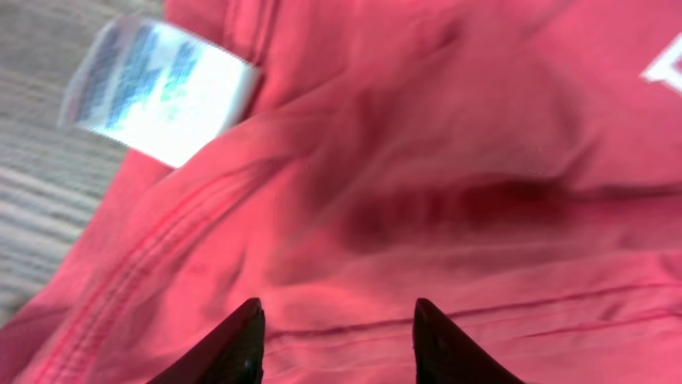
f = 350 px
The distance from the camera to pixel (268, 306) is 0.127 meters.
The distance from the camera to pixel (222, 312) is 0.125 meters.
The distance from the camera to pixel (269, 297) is 0.126 meters.
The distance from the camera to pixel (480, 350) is 0.066 meters.
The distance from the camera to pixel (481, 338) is 0.144 meters.
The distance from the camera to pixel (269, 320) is 0.128 meters.
